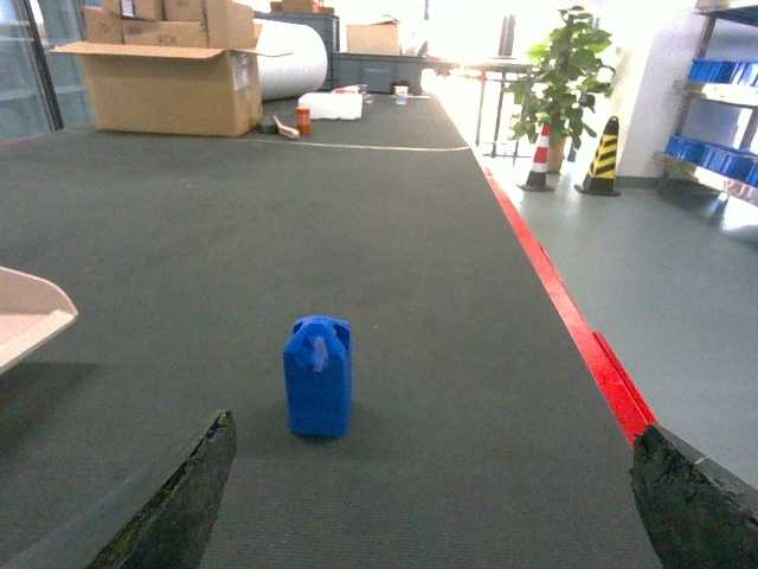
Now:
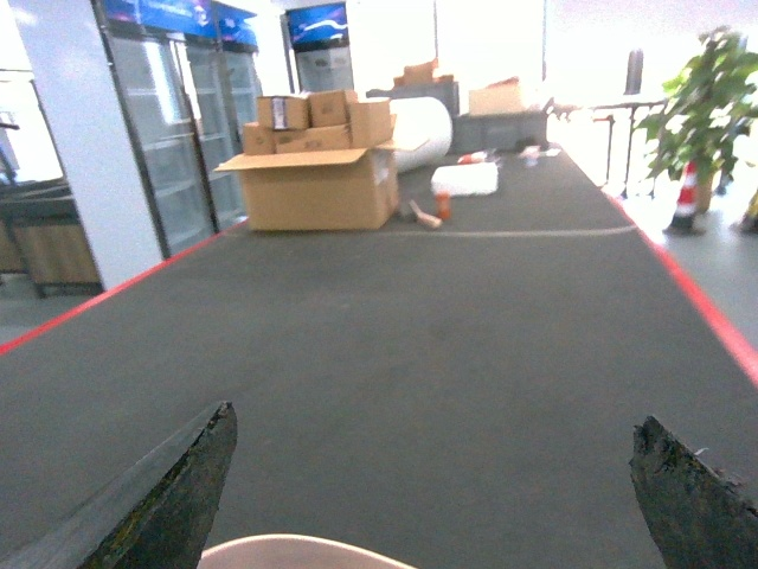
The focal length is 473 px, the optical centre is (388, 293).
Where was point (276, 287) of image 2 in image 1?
[117, 171]
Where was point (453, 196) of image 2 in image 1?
[318, 118]
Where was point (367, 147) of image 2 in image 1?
[226, 48]
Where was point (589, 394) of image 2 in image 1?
[390, 243]
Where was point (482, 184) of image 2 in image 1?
[347, 109]
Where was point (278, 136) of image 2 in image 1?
[127, 25]
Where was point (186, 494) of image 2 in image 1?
on the gripper
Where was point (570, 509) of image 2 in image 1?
[348, 303]
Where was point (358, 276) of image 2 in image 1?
[206, 167]
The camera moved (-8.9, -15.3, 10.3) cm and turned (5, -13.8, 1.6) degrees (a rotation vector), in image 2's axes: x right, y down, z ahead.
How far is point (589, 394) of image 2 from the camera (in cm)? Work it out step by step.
Same point in image 1: (390, 243)
Lens distortion: small
Corrected for the turn = (390, 243) rotated by (-5, 13.8, -1.6) degrees = (505, 282)
Shift in y = 282 - 394 = -112 px
Pixels from centre = 282 - 293 = -11 px
Depth = (focal length * move down - pixels from centre * move ahead) / shift = (473 * (-15.3) - (-11) * 10.3) / (-112) = (-7236.9 - (-113.3)) / (-112) = -7123.6 / (-112) = 63.6 cm
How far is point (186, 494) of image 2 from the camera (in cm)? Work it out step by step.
Same point in image 1: it moves with the camera, so can't triangulate
Estimated depth ≈ 7.9 cm
